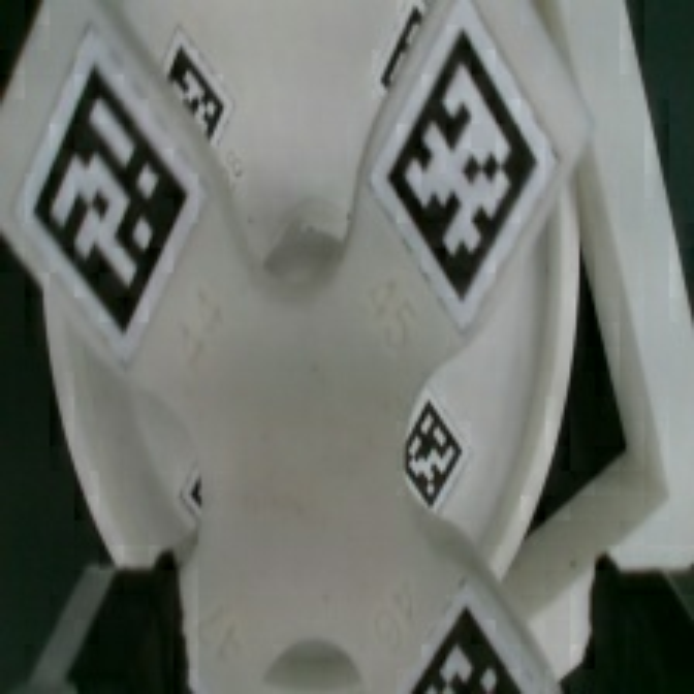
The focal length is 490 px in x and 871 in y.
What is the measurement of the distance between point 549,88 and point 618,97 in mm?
104

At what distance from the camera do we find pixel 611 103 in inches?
6.82

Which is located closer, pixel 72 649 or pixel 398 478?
pixel 72 649

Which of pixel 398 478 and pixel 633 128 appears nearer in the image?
pixel 398 478

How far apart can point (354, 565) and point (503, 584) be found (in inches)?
5.55

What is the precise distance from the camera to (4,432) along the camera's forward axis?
208 millimetres

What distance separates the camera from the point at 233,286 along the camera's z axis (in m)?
0.091

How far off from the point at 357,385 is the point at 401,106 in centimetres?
3.0

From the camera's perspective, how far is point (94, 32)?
3.31 inches

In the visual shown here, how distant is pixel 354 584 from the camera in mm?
100

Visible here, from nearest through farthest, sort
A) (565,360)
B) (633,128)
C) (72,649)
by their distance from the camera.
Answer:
1. (72,649)
2. (633,128)
3. (565,360)

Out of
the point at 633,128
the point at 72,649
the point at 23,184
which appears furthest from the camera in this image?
the point at 633,128

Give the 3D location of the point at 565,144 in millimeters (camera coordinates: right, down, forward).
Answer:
(39, -20, 91)

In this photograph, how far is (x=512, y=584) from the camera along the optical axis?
0.215 metres

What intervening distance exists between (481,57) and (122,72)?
0.064 m

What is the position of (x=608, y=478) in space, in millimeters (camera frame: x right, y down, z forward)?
(114, 34, 218)

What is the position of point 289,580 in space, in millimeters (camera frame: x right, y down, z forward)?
(-13, 27, 99)

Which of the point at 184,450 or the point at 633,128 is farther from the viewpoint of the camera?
the point at 184,450

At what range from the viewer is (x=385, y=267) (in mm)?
92

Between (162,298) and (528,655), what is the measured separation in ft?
0.286

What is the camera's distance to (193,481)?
212 millimetres

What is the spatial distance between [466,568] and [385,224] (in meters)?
0.045

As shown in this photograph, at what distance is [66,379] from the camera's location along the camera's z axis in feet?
0.642
